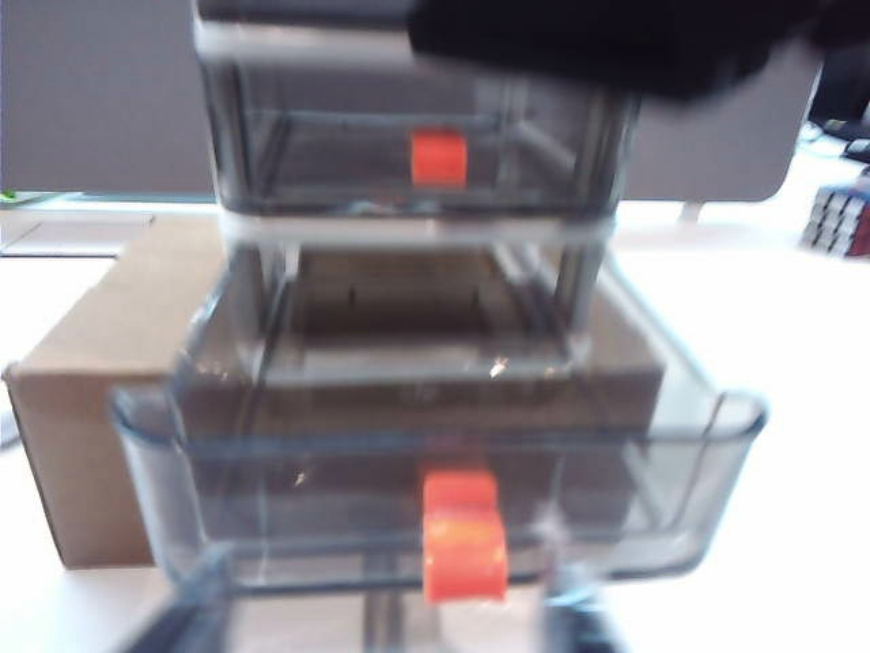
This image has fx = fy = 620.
forward gap from the fingertips along the approach axis to the brown cardboard box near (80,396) (centimeters) = 10.8
gripper lateral delta to the brown cardboard box (centimeters; count right as positive) = -11.6
